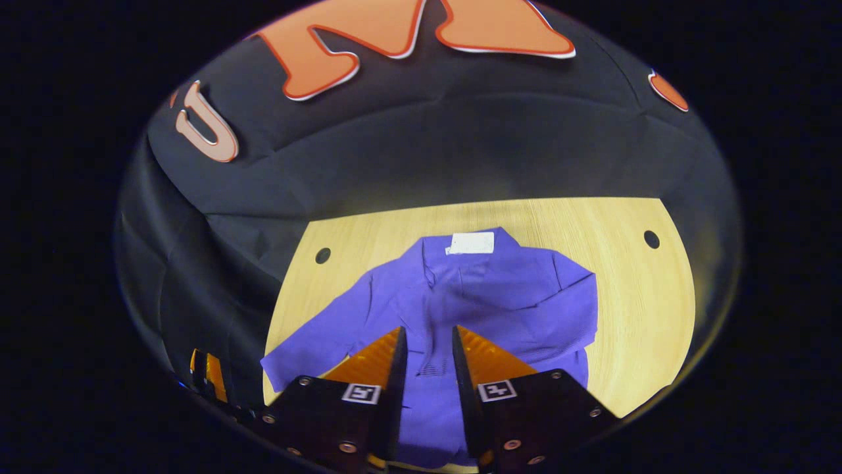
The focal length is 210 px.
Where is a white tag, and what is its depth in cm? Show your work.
Location: (470, 243)
Opposite edges: (450, 243), (494, 242)
Span in pixels = sqrt((494 - 450)**2 + (243 - 242)**2) = 44 px
Real span ~ 8.9 cm
Distance from the camera = focal length * real span / span in pixels = 210 * 8.9 / 44 = 42.5 cm
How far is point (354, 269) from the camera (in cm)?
47.9
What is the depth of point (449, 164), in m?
0.34
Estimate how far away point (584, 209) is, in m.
0.39
